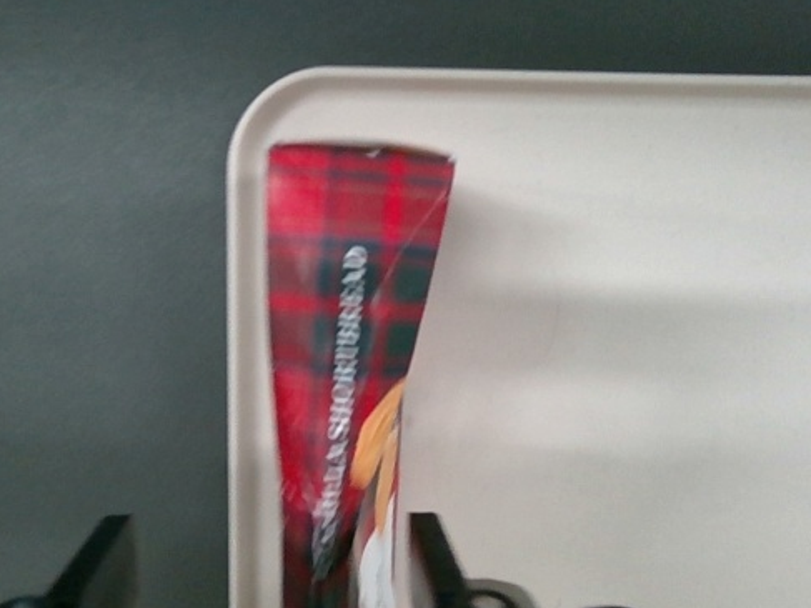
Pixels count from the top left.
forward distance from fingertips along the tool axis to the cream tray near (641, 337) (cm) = 8.5
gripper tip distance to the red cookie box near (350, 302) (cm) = 6.7
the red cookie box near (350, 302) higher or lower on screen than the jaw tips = higher
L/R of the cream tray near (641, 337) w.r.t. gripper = right
